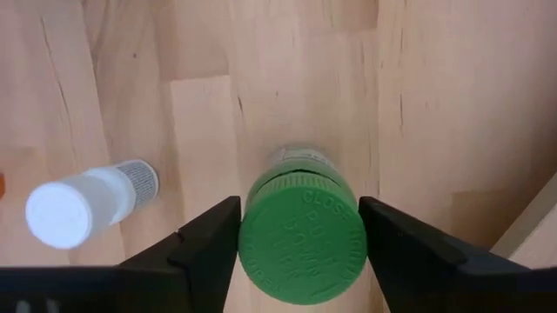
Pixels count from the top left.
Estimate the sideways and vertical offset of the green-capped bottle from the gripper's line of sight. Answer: left 0.2 centimetres, then down 0.3 centimetres
